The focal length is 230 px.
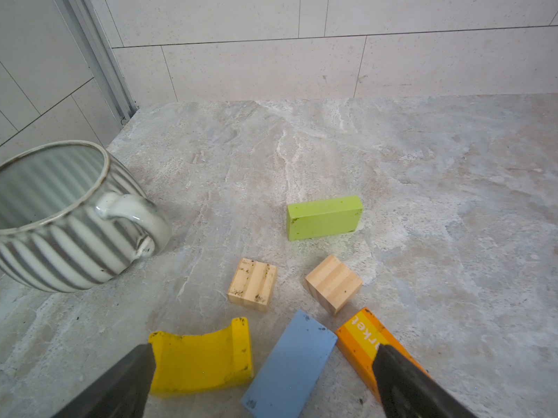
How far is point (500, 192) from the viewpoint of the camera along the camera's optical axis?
0.813ft

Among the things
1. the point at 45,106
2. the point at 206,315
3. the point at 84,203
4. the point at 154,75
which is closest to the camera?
the point at 84,203

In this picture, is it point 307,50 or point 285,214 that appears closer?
point 285,214

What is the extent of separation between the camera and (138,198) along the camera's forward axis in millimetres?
147

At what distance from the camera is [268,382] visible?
12.9 cm

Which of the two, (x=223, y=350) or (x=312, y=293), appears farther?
(x=312, y=293)

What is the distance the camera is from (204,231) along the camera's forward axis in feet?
0.710

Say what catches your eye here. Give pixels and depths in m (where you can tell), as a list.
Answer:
- yellow arch (200, 361): 0.137 m
- mug (48, 216)

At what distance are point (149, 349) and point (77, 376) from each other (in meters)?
0.111

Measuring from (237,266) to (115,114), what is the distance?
0.383 meters

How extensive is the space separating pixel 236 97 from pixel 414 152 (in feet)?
0.947

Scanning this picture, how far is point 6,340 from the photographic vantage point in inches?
5.95

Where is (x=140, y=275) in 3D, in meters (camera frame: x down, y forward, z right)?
(0.052, 0.186, -0.117)

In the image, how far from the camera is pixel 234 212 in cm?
23.2

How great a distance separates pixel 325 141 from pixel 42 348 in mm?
328

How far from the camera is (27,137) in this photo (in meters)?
0.266

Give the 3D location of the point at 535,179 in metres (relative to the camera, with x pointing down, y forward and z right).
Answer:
(-0.027, 0.259, 0.259)

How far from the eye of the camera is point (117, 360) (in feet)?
0.476
